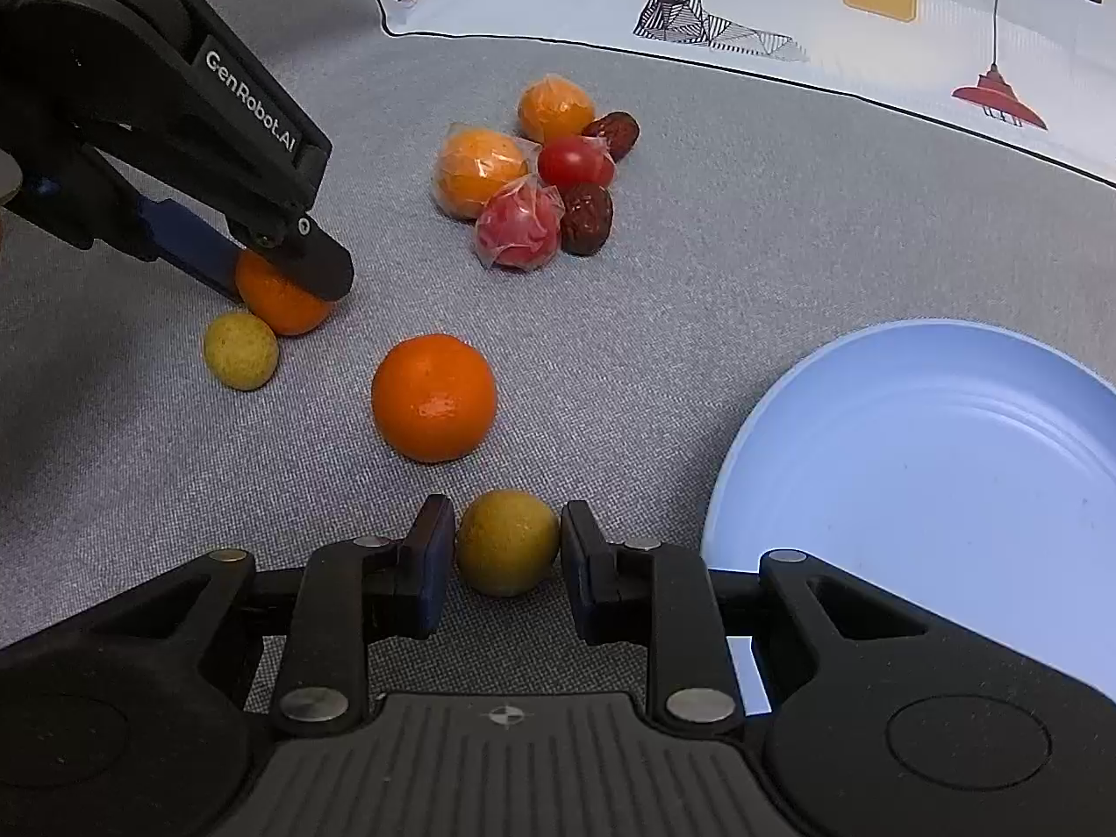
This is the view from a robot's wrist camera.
If the photo were a map with north at the top, would the small yellow-brown round fruit at (507, 538) be south of the orange at (434, 387)?
[A] no
[B] yes

[B] yes

Would the centre of the photo get closer to the blue plate at (961, 467) if the blue plate at (961, 467) were nudged slightly rightward?
[A] yes
[B] no

[B] no

